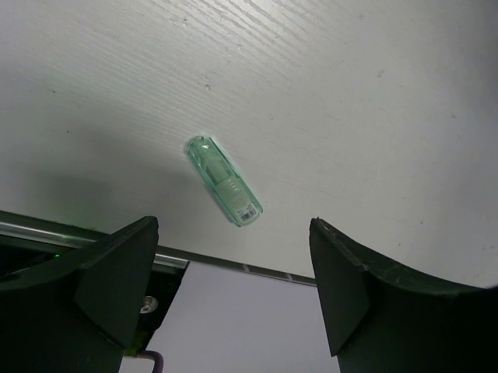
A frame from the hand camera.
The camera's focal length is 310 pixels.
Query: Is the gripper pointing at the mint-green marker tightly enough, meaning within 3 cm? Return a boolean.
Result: False
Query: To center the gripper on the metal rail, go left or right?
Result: Pretty sure it's left.
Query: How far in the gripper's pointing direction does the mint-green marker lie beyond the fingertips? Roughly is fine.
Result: About 7 cm along the axis.
